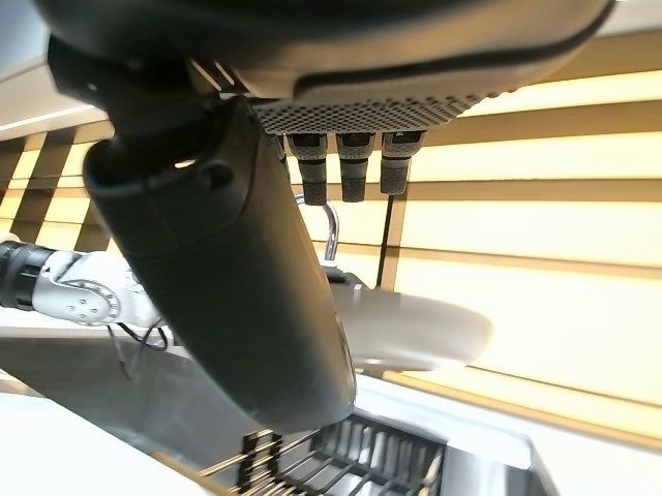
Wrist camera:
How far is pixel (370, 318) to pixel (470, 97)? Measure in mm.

roughly 202 millimetres

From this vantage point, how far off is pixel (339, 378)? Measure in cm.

roughly 9.6 centimetres

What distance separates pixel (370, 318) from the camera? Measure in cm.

roughly 25.3 centimetres

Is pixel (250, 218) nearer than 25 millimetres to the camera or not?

nope

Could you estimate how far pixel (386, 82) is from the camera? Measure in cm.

roughly 6.2 centimetres

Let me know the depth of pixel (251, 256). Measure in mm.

roughly 64 millimetres

